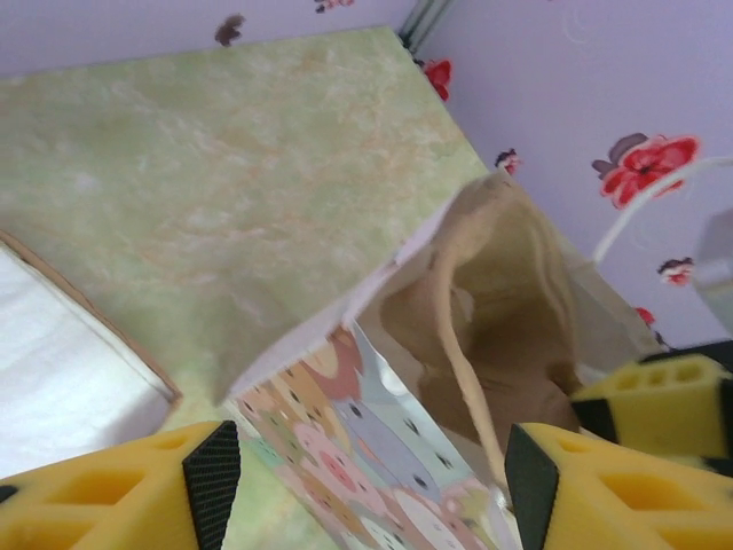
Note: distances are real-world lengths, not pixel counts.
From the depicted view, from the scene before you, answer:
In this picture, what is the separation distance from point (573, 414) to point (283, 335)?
270mm

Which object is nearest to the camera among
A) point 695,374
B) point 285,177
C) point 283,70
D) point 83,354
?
point 695,374

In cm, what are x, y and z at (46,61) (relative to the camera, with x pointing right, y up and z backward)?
(-28.6, 19.0, -39.8)

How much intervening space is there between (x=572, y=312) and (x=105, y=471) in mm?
195

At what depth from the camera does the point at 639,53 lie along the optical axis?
50.7 centimetres

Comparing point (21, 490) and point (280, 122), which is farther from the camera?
point (280, 122)

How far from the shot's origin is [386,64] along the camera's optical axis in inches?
24.32

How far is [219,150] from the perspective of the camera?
454mm

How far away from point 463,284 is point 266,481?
0.25m

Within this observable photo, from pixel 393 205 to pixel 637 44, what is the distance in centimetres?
33.0

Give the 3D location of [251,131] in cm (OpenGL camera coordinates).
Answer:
(-12.3, 15.3, -47.9)

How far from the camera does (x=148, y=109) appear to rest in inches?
17.12

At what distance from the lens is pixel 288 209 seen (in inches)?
18.25

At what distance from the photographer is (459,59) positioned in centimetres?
66.9

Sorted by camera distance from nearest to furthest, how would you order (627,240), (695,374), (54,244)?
(695,374), (54,244), (627,240)

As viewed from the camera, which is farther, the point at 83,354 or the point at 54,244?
the point at 54,244

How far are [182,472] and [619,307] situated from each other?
7.92 inches

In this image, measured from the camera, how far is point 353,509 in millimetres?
274

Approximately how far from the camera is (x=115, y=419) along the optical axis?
308 millimetres

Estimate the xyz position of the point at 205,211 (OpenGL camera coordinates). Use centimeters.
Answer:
(-15.1, 5.9, -42.2)

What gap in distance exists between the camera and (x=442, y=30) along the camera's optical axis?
0.67m

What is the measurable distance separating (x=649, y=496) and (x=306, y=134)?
497mm

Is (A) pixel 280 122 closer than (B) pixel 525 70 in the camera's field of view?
Yes
